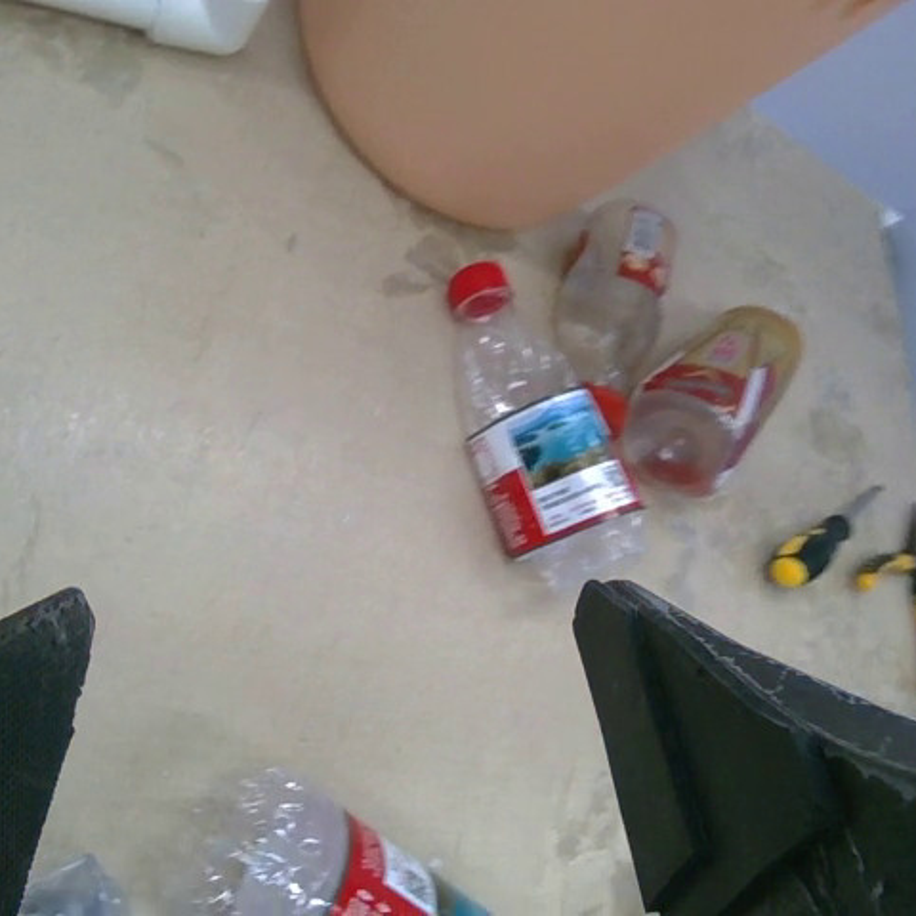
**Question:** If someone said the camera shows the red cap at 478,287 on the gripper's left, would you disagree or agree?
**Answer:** disagree

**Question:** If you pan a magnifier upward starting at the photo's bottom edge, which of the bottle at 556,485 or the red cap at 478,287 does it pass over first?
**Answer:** the bottle

